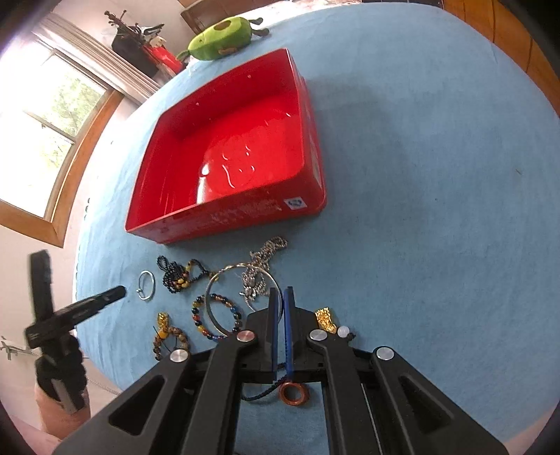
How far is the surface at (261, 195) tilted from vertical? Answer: 0°
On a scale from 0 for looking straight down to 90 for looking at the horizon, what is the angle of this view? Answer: 29°
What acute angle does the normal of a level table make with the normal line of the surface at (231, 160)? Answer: 1°
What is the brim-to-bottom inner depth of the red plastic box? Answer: 7cm
